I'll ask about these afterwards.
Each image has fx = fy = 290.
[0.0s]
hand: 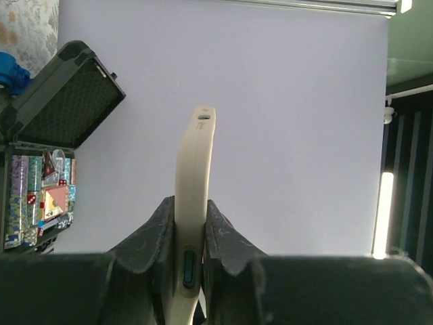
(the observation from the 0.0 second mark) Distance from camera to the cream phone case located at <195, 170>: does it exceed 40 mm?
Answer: Yes.
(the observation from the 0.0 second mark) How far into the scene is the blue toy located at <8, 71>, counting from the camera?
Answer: About 483 mm.
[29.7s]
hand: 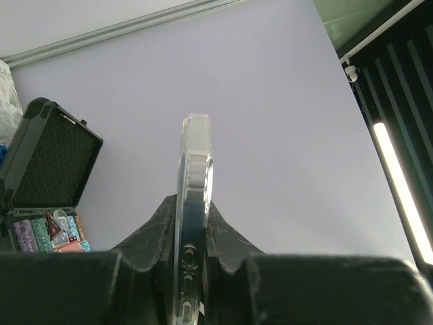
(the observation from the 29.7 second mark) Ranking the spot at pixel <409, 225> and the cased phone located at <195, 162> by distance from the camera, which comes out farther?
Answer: The spot at pixel <409, 225>, I'd say.
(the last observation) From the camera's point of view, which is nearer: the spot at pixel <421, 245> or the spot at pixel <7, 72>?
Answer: Should be the spot at pixel <7, 72>.
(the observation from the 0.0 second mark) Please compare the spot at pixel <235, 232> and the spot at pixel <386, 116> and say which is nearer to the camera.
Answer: I'd say the spot at pixel <235, 232>.
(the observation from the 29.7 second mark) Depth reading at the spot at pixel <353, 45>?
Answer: That's 2286 mm.
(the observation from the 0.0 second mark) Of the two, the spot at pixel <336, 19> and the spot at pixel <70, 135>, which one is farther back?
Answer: The spot at pixel <336, 19> is further.
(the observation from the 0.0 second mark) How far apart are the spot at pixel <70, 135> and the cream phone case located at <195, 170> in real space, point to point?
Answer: About 720 mm apart.
